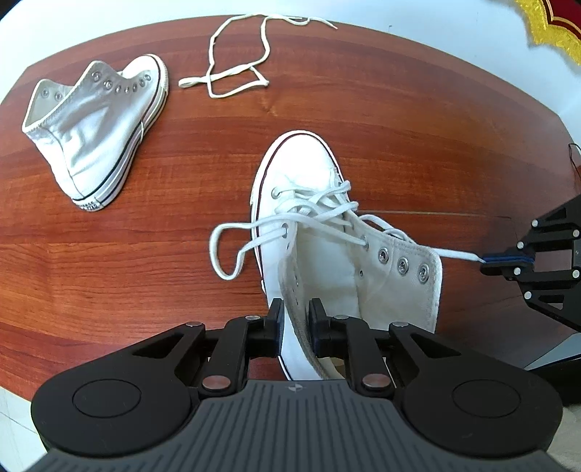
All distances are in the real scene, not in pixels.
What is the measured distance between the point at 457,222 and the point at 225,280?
284 mm

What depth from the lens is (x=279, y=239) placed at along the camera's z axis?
0.198 meters

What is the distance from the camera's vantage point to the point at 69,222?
0.753 ft

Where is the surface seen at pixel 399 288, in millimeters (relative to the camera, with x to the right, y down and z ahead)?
(68, 33, 172)

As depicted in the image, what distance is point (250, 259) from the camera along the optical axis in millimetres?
250

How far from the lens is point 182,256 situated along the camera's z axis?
24.1 centimetres

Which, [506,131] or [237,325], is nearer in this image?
[237,325]

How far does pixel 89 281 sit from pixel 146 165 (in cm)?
14.2

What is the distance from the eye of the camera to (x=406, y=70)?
418mm

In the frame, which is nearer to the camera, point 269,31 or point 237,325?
point 237,325

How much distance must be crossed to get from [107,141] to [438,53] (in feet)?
2.312

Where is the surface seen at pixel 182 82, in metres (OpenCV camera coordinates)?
(-0.158, -0.215, 0.305)

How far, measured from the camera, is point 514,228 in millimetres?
328

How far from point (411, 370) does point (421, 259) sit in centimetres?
10.1

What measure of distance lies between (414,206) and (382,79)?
0.812 feet

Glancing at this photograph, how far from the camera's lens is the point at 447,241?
0.294 m

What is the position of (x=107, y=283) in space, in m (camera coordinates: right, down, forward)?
(-0.185, 0.043, 0.218)

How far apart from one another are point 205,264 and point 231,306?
1.82 inches

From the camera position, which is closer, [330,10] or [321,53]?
[321,53]

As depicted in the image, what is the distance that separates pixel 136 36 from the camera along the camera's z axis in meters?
0.368

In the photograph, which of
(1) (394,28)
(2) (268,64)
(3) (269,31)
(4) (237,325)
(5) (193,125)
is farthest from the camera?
(1) (394,28)

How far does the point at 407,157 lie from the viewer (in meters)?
0.329

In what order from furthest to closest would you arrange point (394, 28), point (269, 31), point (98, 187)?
point (394, 28) > point (269, 31) > point (98, 187)
